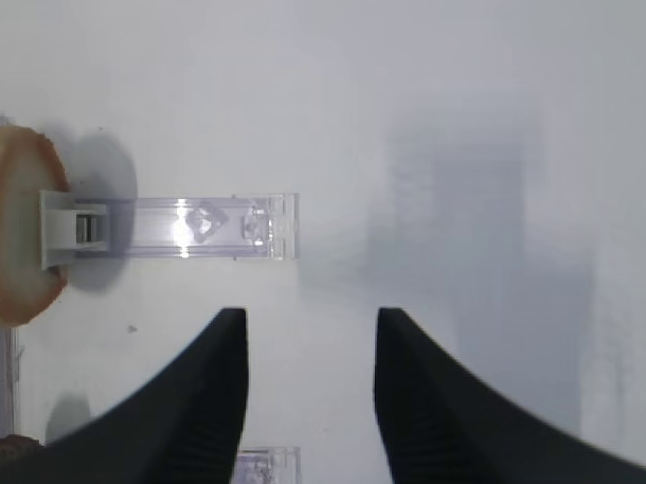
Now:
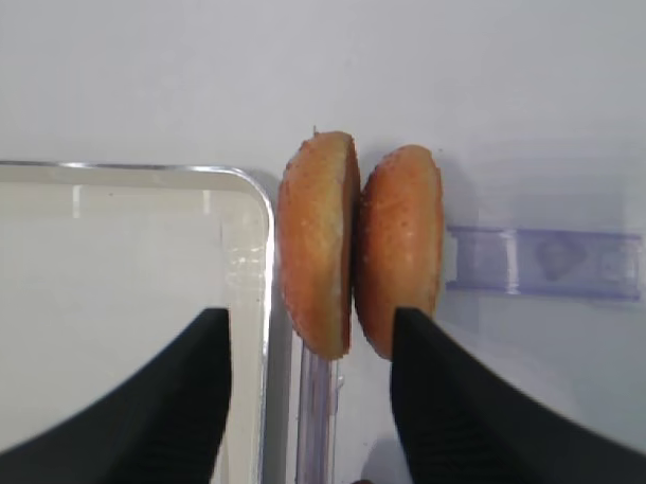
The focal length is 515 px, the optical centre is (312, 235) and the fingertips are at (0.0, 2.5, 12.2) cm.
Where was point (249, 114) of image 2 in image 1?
out of view
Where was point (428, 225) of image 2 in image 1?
out of view
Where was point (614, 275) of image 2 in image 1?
[255, 236]
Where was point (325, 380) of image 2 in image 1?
[6, 351]
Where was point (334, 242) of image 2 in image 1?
out of view
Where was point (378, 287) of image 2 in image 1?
out of view
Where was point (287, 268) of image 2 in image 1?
out of view
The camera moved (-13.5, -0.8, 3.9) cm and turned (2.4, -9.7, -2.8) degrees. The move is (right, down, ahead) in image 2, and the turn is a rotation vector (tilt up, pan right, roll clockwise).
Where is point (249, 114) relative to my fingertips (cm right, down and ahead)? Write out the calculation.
In image 1: out of view, so can't triangulate
Depth ≈ 29.8 cm
Right of the camera = (x − centre x) × depth / focal length = (249 − 312) × 29.8 / 515 = -3.6 cm
Down from the camera = (y − centre y) × depth / focal length = (114 − 235) × 29.8 / 515 = -7.0 cm
From the fingertips = (right, down, depth) − fingertips = (-3.6, -7.0, 29.8) − (0.0, 2.5, 12.2) = (-3.6, -9.5, 17.6) cm
Is that point where the fingertips would close? no
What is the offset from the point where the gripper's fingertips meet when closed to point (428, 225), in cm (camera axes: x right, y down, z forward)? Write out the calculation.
In image 1: out of view, so can't triangulate
Depth ≈ 18.3 cm
Right of the camera = (x − centre x) × depth / focal length = (428 − 312) × 18.3 / 515 = 4.1 cm
Down from the camera = (y − centre y) × depth / focal length = (225 − 235) × 18.3 / 515 = -0.4 cm
From the fingertips = (right, down, depth) − fingertips = (4.1, -0.4, 18.3) − (0.0, 2.5, 12.2) = (4.1, -2.9, 6.1) cm
Is that point where the fingertips would close? no
